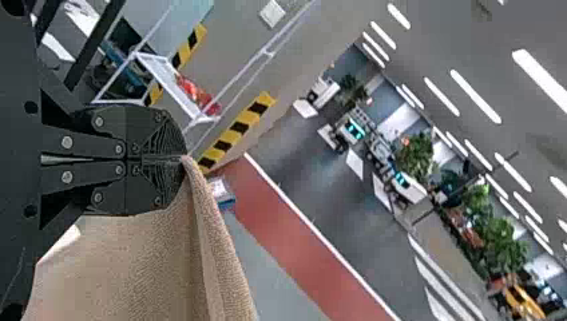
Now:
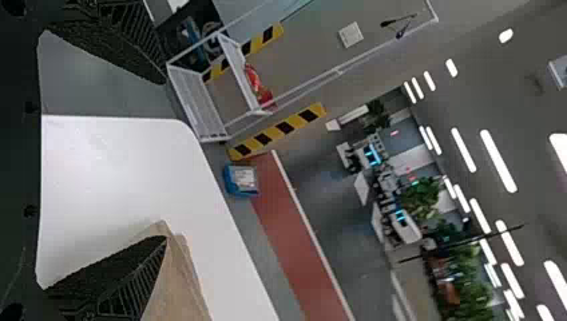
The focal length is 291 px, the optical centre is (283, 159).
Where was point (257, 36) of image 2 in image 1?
[183, 45]
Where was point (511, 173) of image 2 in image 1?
[491, 105]
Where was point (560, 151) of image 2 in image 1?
[527, 67]
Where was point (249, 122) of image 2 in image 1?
[201, 132]
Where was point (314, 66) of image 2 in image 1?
[247, 56]
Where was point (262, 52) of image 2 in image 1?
[193, 60]
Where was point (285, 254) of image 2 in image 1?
[284, 253]
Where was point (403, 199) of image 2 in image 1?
[399, 162]
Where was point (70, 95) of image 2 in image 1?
out of view
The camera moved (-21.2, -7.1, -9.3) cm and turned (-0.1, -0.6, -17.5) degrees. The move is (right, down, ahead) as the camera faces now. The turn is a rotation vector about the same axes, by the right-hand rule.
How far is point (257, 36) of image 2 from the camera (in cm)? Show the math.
Same point in image 1: (183, 45)
Lens distortion: small
Corrected for the turn = (183, 45) rotated by (0.1, 0.6, 17.5) degrees = (225, 20)
Disparity in x = 225 - 257 = -32 px
Pixels from centre = 225 - 283 = -58 px
Depth = (focal length * move right - pixels from centre * move ahead) / disparity = (291 * (-21.2) - (-58) * (-9.3)) / (-32) = (-6169.2 - 539.4) / (-32) = -6708.6 / (-32) = 209.6 cm
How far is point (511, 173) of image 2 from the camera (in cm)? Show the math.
Same point in image 1: (491, 105)
Lens distortion: small
Corrected for the turn = (491, 105) rotated by (0.1, 0.6, 17.5) degrees = (502, 170)
Disparity in x = 502 - 511 = -9 px, too small to triangulate
Estimated depth ~ 502.2 cm
